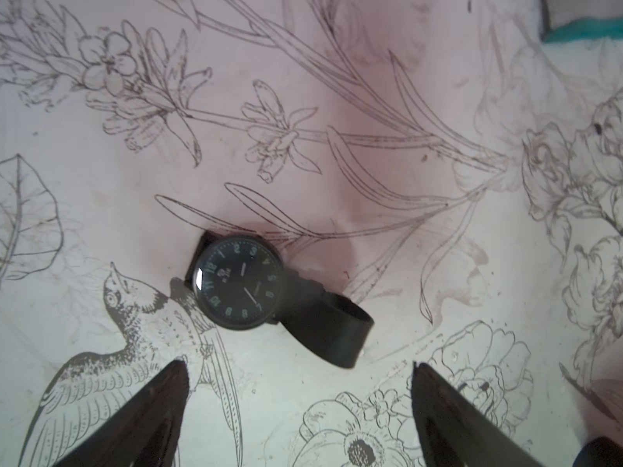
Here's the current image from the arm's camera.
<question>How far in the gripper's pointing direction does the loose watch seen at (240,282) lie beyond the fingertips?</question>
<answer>0.027m</answer>
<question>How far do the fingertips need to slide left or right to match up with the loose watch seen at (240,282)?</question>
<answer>0.025m to the left</answer>
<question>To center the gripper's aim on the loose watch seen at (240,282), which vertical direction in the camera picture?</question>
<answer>up</answer>
